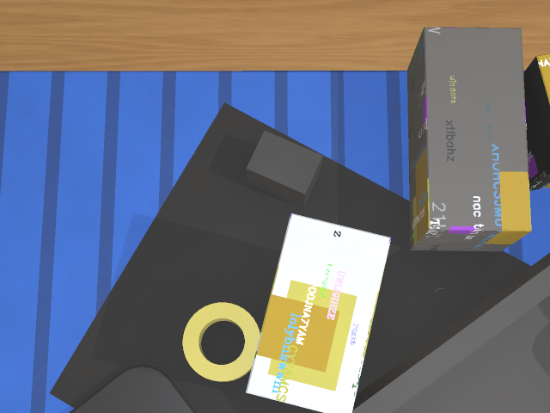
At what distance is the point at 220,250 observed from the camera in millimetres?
618

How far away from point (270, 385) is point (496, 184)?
8.15 inches

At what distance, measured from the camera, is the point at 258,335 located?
0.585 meters

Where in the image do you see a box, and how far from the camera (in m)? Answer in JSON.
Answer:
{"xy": [467, 140], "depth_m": 0.553}

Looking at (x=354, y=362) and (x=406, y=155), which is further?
(x=406, y=155)

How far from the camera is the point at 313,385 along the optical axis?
448 mm

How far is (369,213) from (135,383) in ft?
0.681

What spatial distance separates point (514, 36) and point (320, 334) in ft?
0.839

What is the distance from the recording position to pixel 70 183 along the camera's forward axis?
63.0 cm

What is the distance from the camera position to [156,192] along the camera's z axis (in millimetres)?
628

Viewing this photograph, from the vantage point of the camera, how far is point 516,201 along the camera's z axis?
54.3 centimetres

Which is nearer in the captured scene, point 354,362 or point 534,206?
point 354,362

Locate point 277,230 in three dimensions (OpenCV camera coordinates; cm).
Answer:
(0.2, 1.7, 62.1)

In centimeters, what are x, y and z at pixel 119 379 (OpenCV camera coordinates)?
(-10.9, 12.1, 58.8)

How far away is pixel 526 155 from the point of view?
0.550 metres

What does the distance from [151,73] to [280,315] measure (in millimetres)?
269

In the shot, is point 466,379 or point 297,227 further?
point 466,379

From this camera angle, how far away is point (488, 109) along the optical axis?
55.7 centimetres
